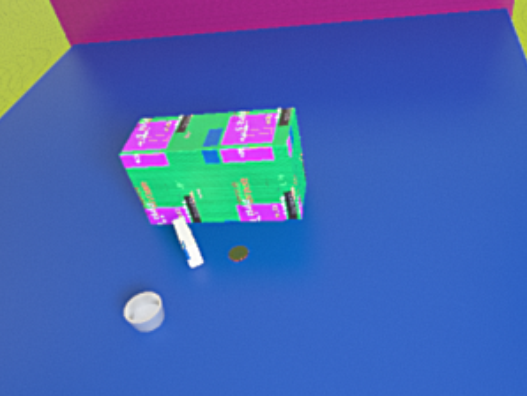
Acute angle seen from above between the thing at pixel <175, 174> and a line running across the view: 8°
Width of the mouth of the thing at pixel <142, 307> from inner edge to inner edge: 3.3 cm
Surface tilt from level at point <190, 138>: 0°
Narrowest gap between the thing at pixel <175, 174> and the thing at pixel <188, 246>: 1.9 cm
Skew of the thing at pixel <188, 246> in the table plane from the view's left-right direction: 69°
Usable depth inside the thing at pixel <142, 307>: 1.4 cm
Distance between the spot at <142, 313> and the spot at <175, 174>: 15.3 cm
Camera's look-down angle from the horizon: 40°
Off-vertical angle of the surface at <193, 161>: 0°
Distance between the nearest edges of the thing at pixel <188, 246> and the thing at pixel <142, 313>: 5.4 cm
